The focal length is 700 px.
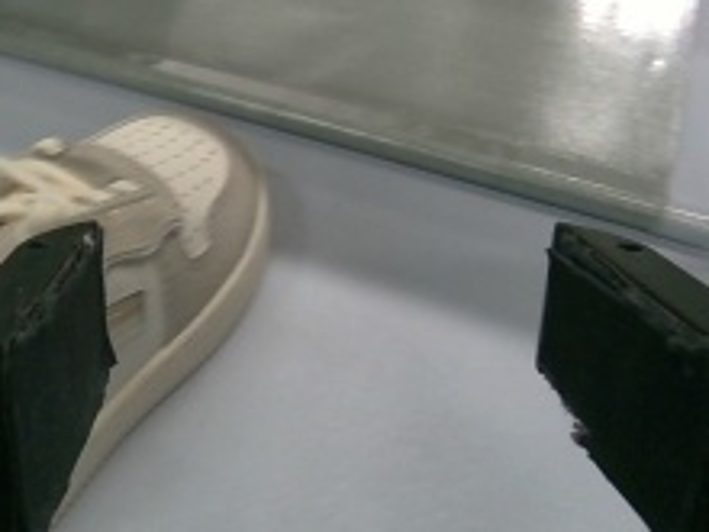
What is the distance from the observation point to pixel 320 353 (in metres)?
0.204

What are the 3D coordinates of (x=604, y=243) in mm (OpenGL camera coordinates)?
(32, 3, -95)

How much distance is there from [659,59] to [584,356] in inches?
10.39

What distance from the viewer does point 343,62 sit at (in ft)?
0.990

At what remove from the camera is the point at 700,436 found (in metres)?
0.074

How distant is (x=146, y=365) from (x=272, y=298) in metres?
0.052

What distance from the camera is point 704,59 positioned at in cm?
31.6

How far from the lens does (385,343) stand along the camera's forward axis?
20.8 centimetres

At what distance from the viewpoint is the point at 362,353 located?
20.5 cm

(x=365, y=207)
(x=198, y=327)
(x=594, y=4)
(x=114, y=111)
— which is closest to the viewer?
(x=198, y=327)

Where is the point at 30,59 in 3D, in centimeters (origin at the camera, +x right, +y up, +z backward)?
(-14.5, 9.3, -29.4)

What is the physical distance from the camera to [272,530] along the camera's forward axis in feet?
0.558

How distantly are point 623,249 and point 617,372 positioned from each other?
0.059 feet

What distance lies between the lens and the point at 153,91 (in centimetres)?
28.1

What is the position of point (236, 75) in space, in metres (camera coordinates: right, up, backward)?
(-0.051, 0.081, -0.292)

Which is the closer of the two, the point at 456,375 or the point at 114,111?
the point at 456,375

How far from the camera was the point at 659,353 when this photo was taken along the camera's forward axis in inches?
3.11

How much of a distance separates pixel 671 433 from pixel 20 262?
0.248 feet

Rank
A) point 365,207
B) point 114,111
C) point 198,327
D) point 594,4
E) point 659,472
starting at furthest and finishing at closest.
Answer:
point 594,4 → point 114,111 → point 365,207 → point 198,327 → point 659,472

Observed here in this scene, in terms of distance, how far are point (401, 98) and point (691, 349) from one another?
22.5 centimetres

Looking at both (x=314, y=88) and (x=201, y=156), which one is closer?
(x=201, y=156)

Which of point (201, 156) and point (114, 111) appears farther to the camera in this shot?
point (114, 111)

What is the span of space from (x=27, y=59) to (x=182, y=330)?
0.187 meters
